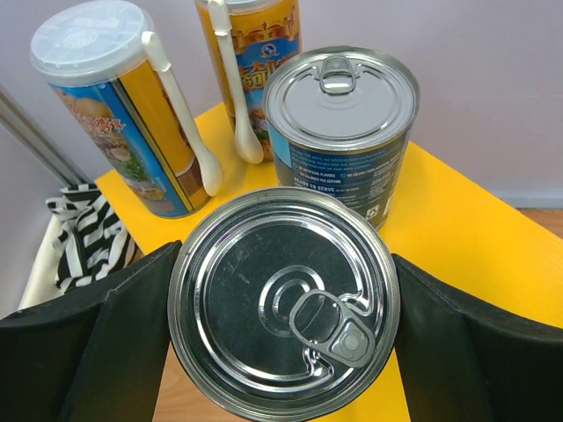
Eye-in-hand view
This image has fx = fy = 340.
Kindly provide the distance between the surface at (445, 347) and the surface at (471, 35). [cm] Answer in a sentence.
The distance from the surface at (445, 347) to the surface at (471, 35) is 45.0 cm.
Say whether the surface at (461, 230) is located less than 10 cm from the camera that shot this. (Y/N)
N
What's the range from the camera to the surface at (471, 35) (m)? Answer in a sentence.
The camera is separated from the surface at (471, 35) by 0.412 m.
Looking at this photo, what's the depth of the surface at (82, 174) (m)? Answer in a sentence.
Seen from the camera, the surface at (82, 174) lies at a depth of 0.698 m.
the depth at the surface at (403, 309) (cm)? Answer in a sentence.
In this image, the depth of the surface at (403, 309) is roughly 11.9 cm.
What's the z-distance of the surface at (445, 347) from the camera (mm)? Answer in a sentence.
Measured from the camera, the surface at (445, 347) is 87 mm away.
